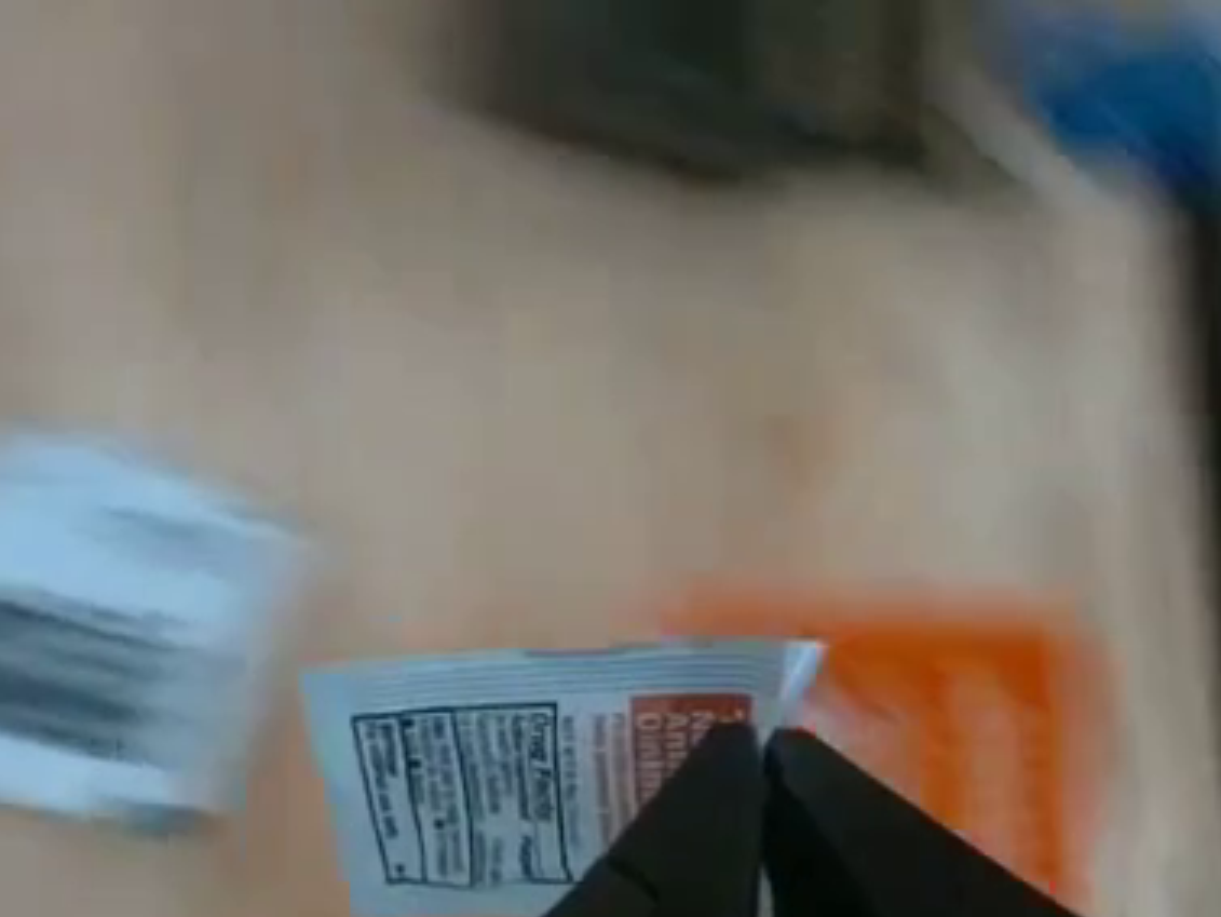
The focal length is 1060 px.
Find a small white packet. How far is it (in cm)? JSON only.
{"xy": [59, 652], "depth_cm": 16.3}
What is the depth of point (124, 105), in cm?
17.4
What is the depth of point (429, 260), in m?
0.20
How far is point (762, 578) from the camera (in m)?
0.25
